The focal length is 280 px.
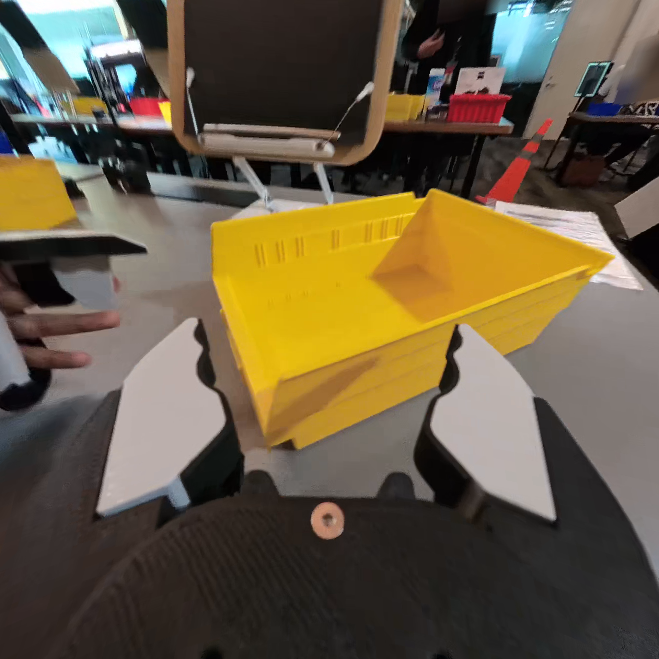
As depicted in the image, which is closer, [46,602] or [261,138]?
[46,602]

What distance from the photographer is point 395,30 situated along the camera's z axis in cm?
33.9

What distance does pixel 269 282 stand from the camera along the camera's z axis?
32.1 cm

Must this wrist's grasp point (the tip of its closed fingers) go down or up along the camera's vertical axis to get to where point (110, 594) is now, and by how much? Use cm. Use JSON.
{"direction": "down", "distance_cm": 4.7}

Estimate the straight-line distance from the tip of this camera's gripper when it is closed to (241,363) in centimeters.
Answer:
9.8

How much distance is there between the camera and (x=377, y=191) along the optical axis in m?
3.136

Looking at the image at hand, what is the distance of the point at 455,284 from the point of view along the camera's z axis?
35.8 cm

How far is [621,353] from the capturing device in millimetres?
281

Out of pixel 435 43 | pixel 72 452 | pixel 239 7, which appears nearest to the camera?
pixel 72 452

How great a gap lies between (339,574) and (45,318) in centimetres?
27.4

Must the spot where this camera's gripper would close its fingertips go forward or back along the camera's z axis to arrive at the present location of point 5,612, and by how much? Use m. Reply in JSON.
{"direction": "back", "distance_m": 0.103}

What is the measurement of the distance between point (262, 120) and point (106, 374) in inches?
15.30

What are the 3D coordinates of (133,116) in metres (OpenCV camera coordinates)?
(-1.562, -1.701, 2.205)

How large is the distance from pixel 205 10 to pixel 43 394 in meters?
0.529

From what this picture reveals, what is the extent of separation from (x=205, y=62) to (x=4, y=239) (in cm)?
40.1

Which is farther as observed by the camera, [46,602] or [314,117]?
[314,117]

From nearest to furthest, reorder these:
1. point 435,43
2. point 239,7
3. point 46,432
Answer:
point 46,432
point 239,7
point 435,43

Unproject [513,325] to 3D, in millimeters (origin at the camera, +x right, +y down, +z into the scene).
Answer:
(148, -3, 222)

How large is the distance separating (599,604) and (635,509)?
0.216m

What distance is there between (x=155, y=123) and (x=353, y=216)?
243.2 centimetres

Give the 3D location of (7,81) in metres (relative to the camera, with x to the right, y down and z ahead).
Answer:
(-3.935, -3.026, 3.374)

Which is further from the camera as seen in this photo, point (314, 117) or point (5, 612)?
point (314, 117)

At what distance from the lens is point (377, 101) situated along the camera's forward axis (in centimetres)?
36.1

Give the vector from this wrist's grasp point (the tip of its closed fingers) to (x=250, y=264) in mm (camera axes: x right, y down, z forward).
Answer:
(-86, -63, 155)

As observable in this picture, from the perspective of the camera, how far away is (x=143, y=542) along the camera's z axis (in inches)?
1.97

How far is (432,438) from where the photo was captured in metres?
0.070

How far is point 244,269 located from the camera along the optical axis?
301 mm
